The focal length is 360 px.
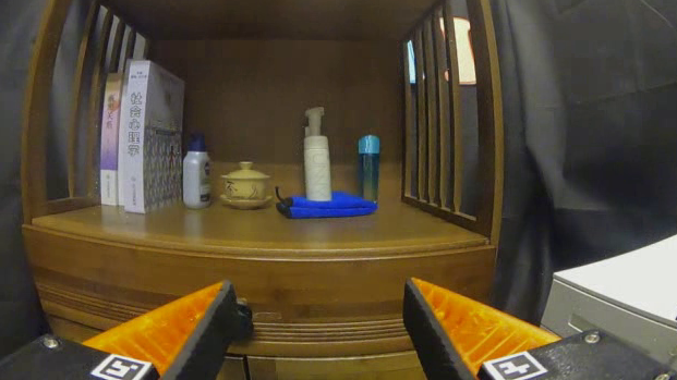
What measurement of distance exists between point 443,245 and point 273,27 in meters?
0.538

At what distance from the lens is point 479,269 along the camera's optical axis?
36.2 centimetres

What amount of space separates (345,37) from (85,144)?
21.34 inches

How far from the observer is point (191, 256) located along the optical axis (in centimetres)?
32.9

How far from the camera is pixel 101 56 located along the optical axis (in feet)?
1.434

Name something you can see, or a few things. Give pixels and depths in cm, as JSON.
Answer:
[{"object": "wooden cabinet", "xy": [265, 271], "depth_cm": 33.8}, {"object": "small lidded clay pot", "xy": [246, 185], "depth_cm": 56.3}, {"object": "folded blue cloth", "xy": [328, 205], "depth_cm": 53.0}, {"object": "teal bottle", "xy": [369, 164], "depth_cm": 61.5}, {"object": "white pump bottle", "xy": [316, 158], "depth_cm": 60.1}]

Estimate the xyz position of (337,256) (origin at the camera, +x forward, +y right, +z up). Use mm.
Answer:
(347, -1, -76)

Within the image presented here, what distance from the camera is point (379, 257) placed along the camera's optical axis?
0.349m

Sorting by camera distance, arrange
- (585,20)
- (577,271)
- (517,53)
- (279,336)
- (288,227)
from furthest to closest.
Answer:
(517,53)
(585,20)
(577,271)
(288,227)
(279,336)

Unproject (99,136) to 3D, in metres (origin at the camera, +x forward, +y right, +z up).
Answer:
(0.472, -0.379, 0.082)

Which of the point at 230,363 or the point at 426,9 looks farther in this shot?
the point at 426,9

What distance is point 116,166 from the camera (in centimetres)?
48.4

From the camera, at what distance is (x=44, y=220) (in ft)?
1.058

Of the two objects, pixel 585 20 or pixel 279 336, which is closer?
pixel 279 336

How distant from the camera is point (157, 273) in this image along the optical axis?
32.8cm

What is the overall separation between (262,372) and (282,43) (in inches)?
26.37

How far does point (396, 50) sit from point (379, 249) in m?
0.538

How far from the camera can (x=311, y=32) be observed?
0.631 m
